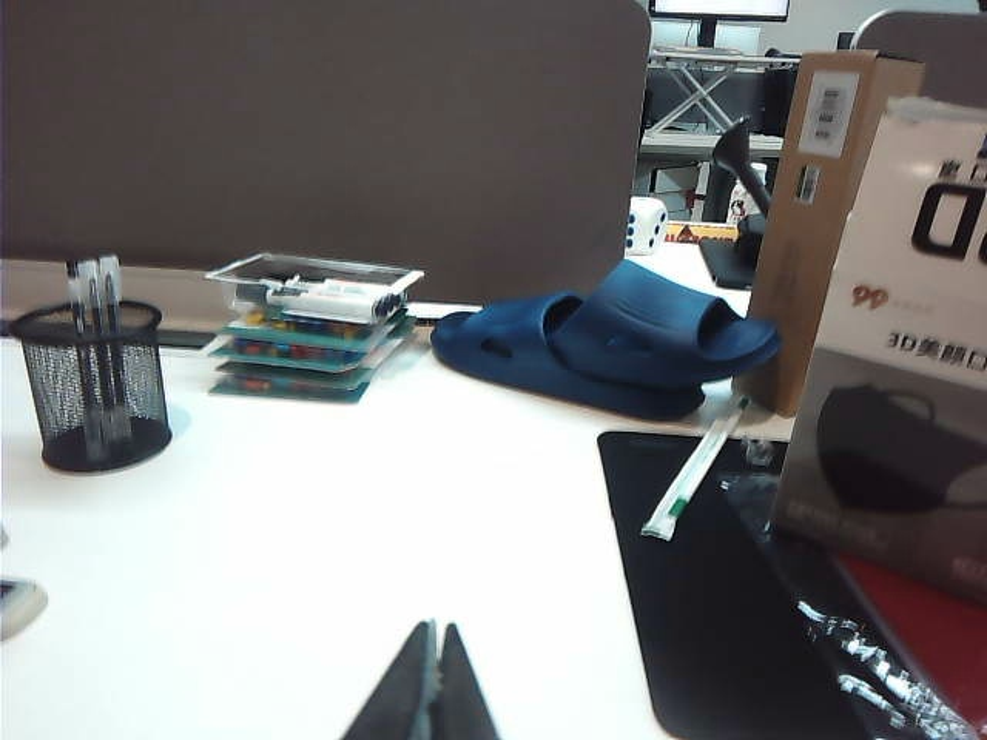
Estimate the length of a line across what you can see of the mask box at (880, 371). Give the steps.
Physical size ≈ 23.9 cm
Endpoints: (880, 124), (880, 561)
Size in the image = 561 - 124 = 437 px
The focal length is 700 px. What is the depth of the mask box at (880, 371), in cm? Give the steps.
Distance = focal length · physical size / size in the image = 700 · 23.9 / 437 = 38.3 cm
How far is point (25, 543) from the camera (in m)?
0.401
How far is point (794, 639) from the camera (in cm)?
35.6
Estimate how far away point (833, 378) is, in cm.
39.0
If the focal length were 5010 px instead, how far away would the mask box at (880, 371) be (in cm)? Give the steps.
Distance = focal length · physical size / size in the image = 5010 · 23.9 / 437 = 274.0 cm
